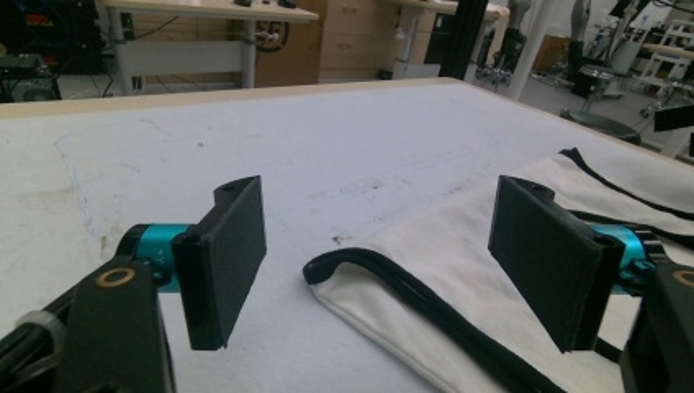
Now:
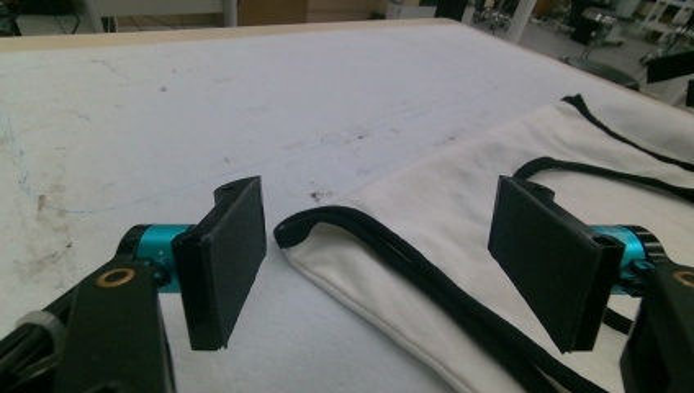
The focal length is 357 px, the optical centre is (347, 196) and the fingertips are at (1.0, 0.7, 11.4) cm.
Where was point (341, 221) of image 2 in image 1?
[361, 261]
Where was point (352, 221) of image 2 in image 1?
[371, 261]
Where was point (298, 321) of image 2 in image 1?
[326, 349]
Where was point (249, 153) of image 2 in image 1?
[277, 201]
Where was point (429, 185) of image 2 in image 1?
[439, 230]
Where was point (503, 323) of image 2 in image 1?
[509, 354]
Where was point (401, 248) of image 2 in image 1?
[415, 285]
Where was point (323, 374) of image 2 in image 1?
out of view
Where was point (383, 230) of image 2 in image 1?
[398, 269]
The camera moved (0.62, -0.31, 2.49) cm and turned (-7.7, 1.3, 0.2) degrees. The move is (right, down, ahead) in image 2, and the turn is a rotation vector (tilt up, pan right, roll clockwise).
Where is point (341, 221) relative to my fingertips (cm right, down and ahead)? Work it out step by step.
In image 1: (361, 261)
Lens distortion: small
Without the rotation = (361, 261) rotated by (7.7, -1.3, -0.2) degrees = (353, 212)
Parallax in x = 353 - 341 = 12 px
Pixels from centre = 353 - 347 = 6 px
Depth = (focal length × move right - pixels from centre × move ahead) / parallax = (357 × 0.62 - 6 × 2.49) / 12 = (221.34 - 14.94) / 12 = 206.4 / 12 = 17.2 cm
Right of the camera = (x - centre x) × depth / focal length = (341 - 347) × 17.2 / 357 = -0.3 cm
Down from the camera = (y - centre y) × depth / focal length = (221 - 196) × 17.2 / 357 = 1.2 cm
From the fingertips = (right, down, depth) - fingertips = (-0.3, 1.2, 17.2) - (1.0, 0.7, 11.4) = (-1.3, 0.5, 5.8) cm
If I closed now, would that point be between the fingertips? no
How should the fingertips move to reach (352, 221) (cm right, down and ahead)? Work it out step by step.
In image 1: (371, 261)
Lens distortion: small
Without the rotation = (371, 261) rotated by (7.7, -1.3, -0.2) degrees = (363, 212)
Parallax in x = 363 - 352 = 11 px
Pixels from centre = 363 - 347 = 16 px
Depth = (focal length × move right - pixels from centre × move ahead) / parallax = (357 × 0.62 - 16 × 2.49) / 11 = (221.34 - 39.84) / 11 = 181.5 / 11 = 16.5 cm
Right of the camera = (x - centre x) × depth / focal length = (352 - 347) × 16.5 / 357 = 0.2 cm
Down from the camera = (y - centre y) × depth / focal length = (221 - 196) × 16.5 / 357 = 1.2 cm
From the fingertips = (right, down, depth) - fingertips = (0.2, 1.2, 16.5) - (1.0, 0.7, 11.4) = (-0.8, 0.5, 5.1) cm
If I closed now, would that point be between the fingertips? no
